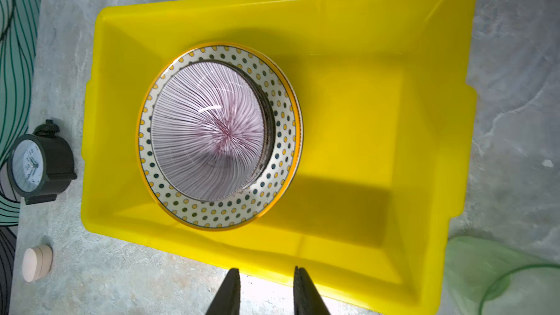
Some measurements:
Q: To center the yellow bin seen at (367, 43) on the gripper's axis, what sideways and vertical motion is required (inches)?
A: right: 4.5, then up: 3.4
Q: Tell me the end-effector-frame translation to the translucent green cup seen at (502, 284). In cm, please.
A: right: 16.8, then down: 5.4, then forward: 3.3
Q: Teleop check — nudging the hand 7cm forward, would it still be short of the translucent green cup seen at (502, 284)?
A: no
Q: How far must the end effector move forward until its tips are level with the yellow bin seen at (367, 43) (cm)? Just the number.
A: 19.7
